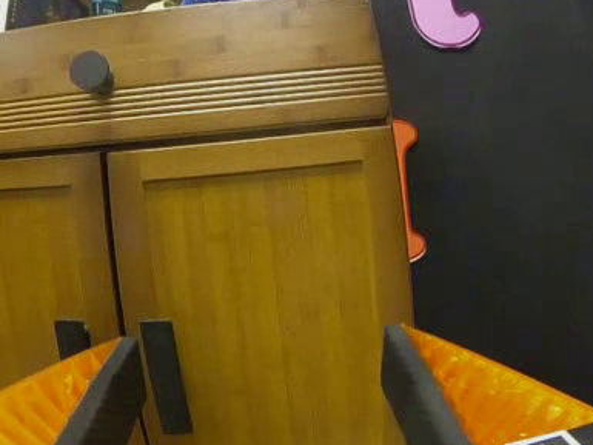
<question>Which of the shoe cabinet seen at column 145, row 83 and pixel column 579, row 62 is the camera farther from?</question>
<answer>pixel column 579, row 62</answer>
